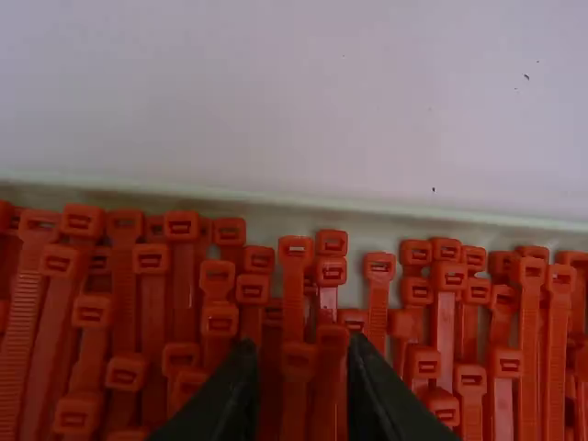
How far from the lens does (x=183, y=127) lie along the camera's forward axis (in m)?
0.12

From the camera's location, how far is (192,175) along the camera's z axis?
0.368ft

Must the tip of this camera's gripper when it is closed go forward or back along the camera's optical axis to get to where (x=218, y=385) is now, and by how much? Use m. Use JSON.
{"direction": "back", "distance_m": 0.022}

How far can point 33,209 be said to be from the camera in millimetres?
97

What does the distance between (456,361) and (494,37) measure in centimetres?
12.5

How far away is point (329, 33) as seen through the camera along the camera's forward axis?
0.13m

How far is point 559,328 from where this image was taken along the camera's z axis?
110 mm

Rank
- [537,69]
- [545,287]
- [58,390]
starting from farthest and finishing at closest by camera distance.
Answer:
1. [537,69]
2. [545,287]
3. [58,390]

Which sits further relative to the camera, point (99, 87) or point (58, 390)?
point (99, 87)

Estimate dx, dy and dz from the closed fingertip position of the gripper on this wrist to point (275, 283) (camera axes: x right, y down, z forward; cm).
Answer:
(-0.8, -1.7, 1.3)

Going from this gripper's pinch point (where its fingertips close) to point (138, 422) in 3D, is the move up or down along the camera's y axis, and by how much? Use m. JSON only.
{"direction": "down", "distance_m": 0.017}

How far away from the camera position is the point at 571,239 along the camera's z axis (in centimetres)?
12.2

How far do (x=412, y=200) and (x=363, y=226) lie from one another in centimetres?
2.1

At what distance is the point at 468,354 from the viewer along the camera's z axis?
0.363ft

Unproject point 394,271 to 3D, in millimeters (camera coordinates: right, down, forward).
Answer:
(29, 15, 112)

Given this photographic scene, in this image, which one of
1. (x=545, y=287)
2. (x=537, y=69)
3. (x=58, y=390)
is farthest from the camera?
(x=537, y=69)

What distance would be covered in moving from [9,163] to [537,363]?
0.17 meters

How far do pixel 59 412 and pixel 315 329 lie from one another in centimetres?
6.7

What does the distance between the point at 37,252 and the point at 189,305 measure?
0.04 m

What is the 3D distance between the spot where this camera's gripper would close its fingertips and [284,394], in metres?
0.01

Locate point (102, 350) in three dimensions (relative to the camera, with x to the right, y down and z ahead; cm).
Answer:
(-5.2, 3.3, 9.3)

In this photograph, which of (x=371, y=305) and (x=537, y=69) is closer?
(x=371, y=305)

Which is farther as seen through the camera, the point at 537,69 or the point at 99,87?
the point at 537,69

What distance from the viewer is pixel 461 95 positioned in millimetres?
134

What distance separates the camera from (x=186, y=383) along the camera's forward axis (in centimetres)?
9.2

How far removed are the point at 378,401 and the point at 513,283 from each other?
7.1 centimetres

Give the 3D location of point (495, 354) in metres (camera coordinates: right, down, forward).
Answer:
(0.057, 0.038, 0.105)
